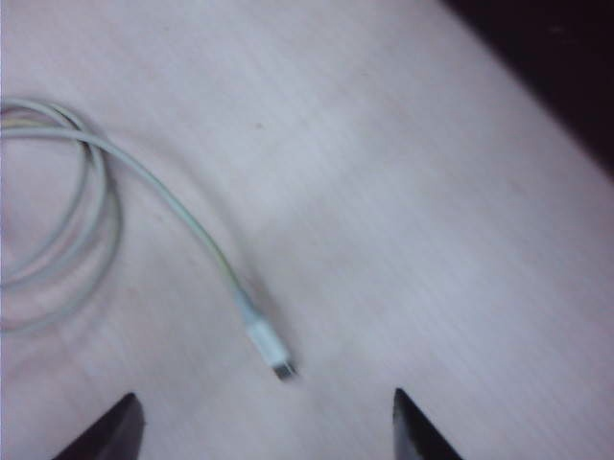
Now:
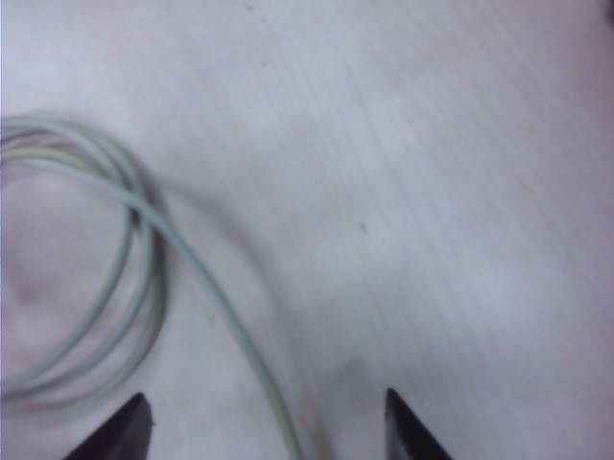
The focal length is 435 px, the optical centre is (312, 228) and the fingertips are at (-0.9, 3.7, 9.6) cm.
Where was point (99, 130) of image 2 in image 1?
[50, 100]
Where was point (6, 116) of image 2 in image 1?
out of view
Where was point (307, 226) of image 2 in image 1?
[219, 134]
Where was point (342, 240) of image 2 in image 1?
[245, 136]
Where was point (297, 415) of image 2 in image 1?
[237, 271]
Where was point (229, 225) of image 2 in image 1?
[162, 147]
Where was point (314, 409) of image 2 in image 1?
[249, 264]
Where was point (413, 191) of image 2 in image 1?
[288, 92]
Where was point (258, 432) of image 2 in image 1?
[211, 293]
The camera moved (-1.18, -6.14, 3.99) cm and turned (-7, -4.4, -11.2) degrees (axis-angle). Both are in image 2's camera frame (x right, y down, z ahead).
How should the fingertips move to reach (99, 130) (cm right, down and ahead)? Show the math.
Match in image 1: (50, 100)
Lens distortion: small
Without the rotation = (50, 100) rotated by (7, 4.4, 11.2) degrees = (116, 0)
Parallax in y = 0 - 130 = -130 px
Pixels from centre = 0 - 228 = -228 px
Depth = (focal length * move down - pixels from centre * move ahead) / parallax = (435 * (-6.14) - (-228) * 3.99) / (-130) = (-2670.9 - (-909.72)) / (-130) = -1761.18 / (-130) = 13.5 cm
Right of the camera = (x - centre x) * depth / focal length = (99 - 312) * 13.5 / 435 = -6.6 cm
Down from the camera = (y - centre y) * depth / focal length = (130 - 228) * 13.5 / 435 = -3.0 cm
Offset = (right, down, depth) - fingertips = (-6.6, -3.0, 13.5) - (-0.9, 3.7, 9.6) = (-5.7, -6.7, 3.9) cm
Would the fingertips close on that exact spot? no
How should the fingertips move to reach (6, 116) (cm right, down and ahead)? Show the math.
Match in image 1: out of view, so can't triangulate
Depth ~ 14.3 cm
Right of the camera = (x - centre x) * depth / focal length = (6 - 312) * 14.3 / 435 = -10.1 cm
Down from the camera = (y - centre y) * depth / focal length = (116 - 228) * 14.3 / 435 = -3.7 cm
Offset = (right, down, depth) - fingertips = (-10.1, -3.7, 14.3) - (-0.9, 3.7, 9.6) = (-9.2, -7.4, 4.7) cm
Would the fingertips close on that exact spot? no
